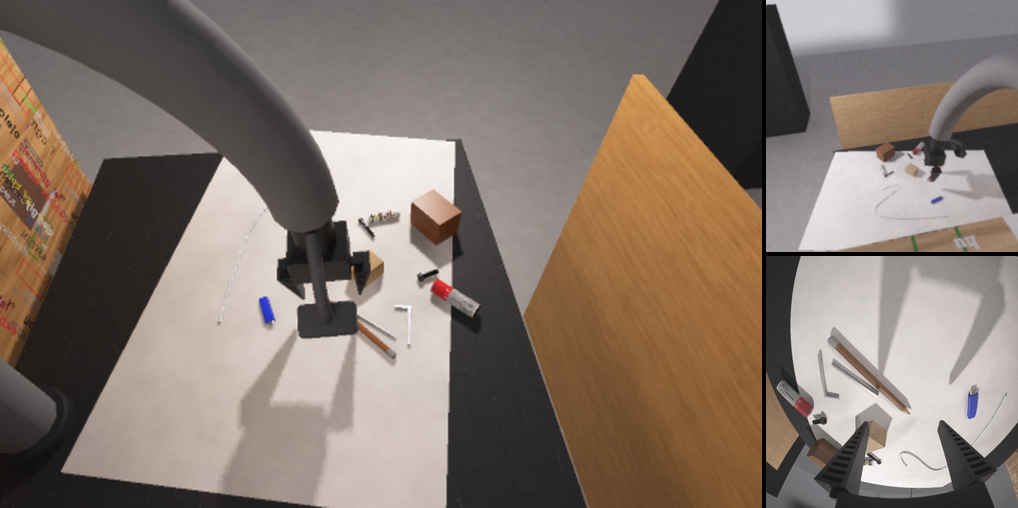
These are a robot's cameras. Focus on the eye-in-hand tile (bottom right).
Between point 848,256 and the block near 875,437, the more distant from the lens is the block near 875,437.
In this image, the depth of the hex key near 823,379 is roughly 136 mm.
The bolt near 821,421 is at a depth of 164 mm.
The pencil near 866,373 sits 122 mm from the camera.
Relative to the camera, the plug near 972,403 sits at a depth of 131 mm.
